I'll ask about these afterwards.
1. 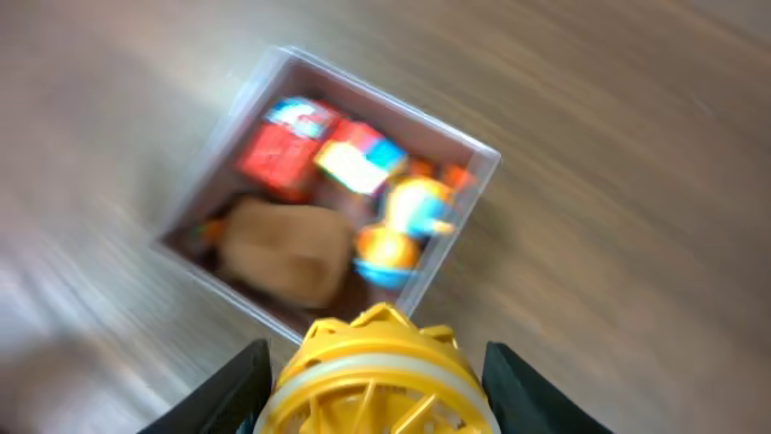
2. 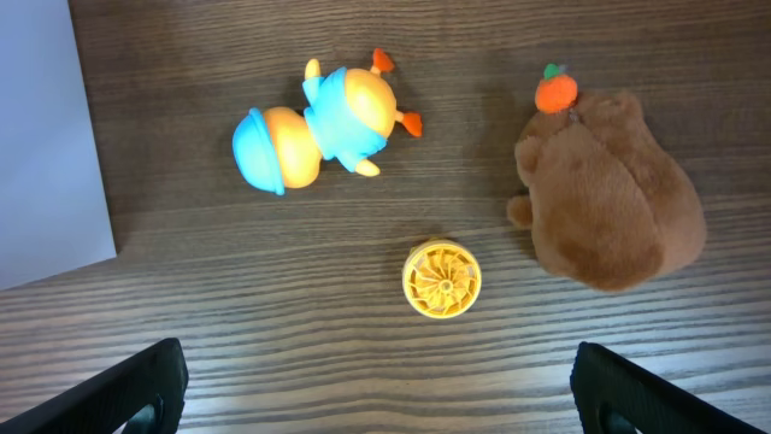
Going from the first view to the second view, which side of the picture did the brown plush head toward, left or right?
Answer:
right
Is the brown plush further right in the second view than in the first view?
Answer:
yes
